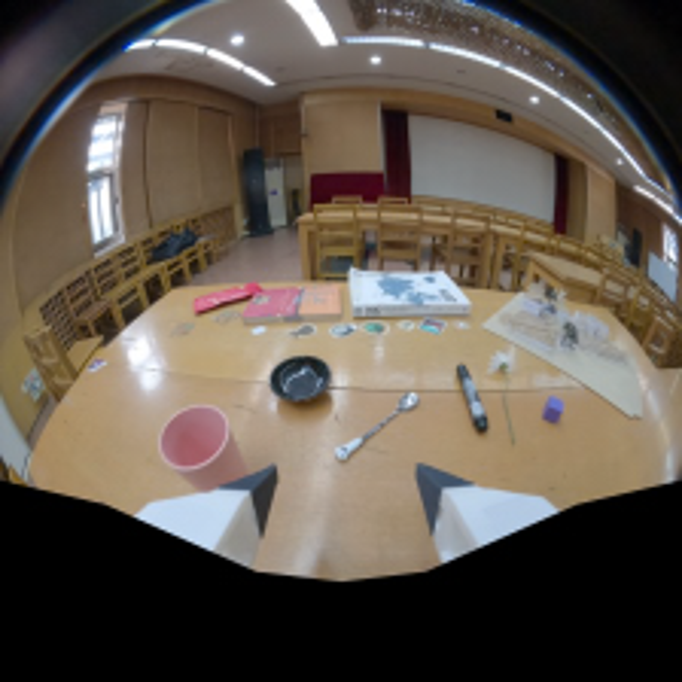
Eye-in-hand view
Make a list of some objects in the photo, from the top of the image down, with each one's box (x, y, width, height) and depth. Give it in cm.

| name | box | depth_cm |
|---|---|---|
| wooden chair | [378, 204, 45, 67] | 206.1 |
| wooden chair | [314, 210, 51, 70] | 221.4 |
| wooden chair | [429, 213, 61, 76] | 237.5 |
| white box | [350, 268, 122, 49] | 62.3 |
| red book | [195, 283, 67, 31] | 71.5 |
| orange book | [298, 283, 46, 40] | 62.3 |
| red book | [241, 286, 60, 37] | 61.9 |
| white flower | [487, 347, 28, 27] | 41.3 |
| black bowl | [271, 356, 61, 46] | 41.5 |
| black marker | [457, 365, 30, 67] | 34.8 |
| silver spoon | [335, 393, 85, 67] | 36.9 |
| purple cube | [542, 396, 21, 27] | 30.7 |
| pink cup | [158, 405, 89, 85] | 25.2 |

